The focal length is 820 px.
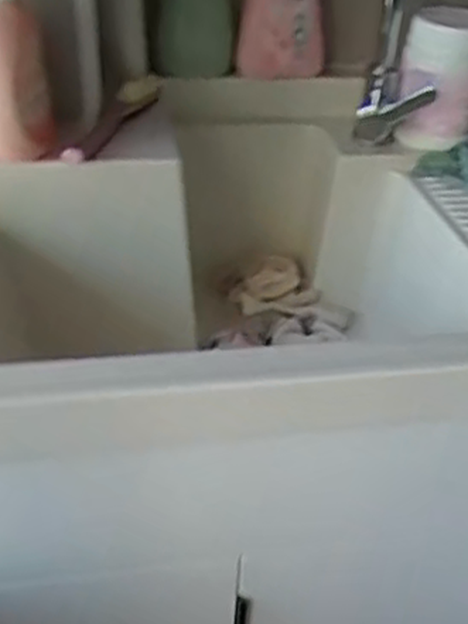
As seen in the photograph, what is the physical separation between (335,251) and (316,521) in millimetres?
454

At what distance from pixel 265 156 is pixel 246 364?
1.637ft

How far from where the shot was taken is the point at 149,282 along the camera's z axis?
0.991m

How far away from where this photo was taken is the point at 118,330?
3.331 ft

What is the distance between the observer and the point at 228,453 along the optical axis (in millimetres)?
709

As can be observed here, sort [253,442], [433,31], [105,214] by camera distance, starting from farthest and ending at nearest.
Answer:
[433,31] > [105,214] > [253,442]

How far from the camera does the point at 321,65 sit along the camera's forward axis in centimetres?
118.2

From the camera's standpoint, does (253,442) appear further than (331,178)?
No

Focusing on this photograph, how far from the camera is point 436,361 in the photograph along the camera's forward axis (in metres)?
0.677

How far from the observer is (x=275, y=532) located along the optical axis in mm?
788

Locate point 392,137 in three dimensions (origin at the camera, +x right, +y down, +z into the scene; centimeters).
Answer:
(21.3, -23.3, 111.8)

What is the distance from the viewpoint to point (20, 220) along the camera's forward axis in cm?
92.9

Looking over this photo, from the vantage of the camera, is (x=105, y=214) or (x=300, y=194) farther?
(x=300, y=194)

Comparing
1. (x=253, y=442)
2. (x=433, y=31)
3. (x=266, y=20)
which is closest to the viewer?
(x=253, y=442)

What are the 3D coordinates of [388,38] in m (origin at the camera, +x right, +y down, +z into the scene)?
(0.237, -0.416, 1.286)

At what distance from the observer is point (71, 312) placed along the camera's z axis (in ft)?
3.252

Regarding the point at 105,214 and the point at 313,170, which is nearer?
the point at 105,214

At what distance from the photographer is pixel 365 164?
1.076 metres

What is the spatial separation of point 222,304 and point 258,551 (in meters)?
0.487

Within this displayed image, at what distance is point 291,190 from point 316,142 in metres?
0.071

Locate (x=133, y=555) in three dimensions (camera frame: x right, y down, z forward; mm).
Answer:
(-97, 234, 786)

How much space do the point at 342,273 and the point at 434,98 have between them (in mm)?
263

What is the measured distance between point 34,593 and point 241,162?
2.001 feet
